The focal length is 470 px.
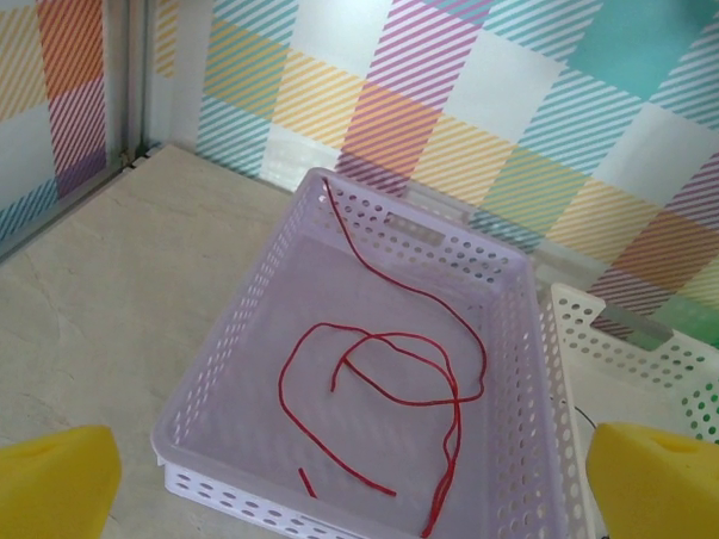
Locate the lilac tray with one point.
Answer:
(212, 379)

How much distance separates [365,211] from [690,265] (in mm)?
383

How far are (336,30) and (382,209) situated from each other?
0.186 m

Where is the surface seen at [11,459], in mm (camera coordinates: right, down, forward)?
(-57, 31, 74)

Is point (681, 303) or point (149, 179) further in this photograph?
point (681, 303)

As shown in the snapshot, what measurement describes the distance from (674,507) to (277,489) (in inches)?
8.58

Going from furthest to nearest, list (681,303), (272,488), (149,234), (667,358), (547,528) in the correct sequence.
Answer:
(681,303) > (667,358) > (149,234) > (547,528) > (272,488)

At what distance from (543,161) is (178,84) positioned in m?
0.423

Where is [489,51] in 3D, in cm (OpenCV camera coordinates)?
(12.6, -21.1, 45.5)

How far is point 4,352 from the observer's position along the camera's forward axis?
33.2 centimetres

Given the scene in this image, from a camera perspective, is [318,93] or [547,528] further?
[318,93]

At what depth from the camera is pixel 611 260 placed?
562 millimetres

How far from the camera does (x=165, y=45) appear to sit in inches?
20.39

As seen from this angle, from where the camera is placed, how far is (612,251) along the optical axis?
55.4 centimetres

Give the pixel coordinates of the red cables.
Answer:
[378, 338]

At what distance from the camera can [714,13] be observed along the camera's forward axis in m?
0.403

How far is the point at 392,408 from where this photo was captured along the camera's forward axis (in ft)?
1.335

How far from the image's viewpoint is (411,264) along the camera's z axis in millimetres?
537

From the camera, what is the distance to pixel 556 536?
0.286 metres
